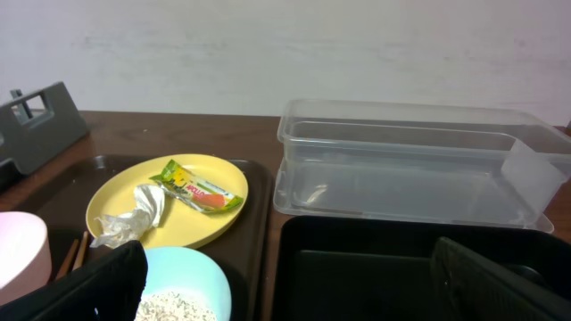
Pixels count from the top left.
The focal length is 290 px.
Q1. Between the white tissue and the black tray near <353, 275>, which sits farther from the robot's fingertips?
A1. the white tissue

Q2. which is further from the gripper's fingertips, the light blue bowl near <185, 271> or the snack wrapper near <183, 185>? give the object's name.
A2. the snack wrapper

